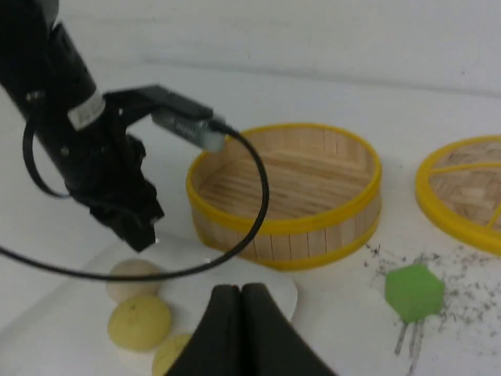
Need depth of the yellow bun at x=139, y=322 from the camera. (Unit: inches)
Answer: Somewhere near 15.8 inches.
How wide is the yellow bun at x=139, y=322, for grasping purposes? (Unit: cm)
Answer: I'd say 5.3 centimetres.
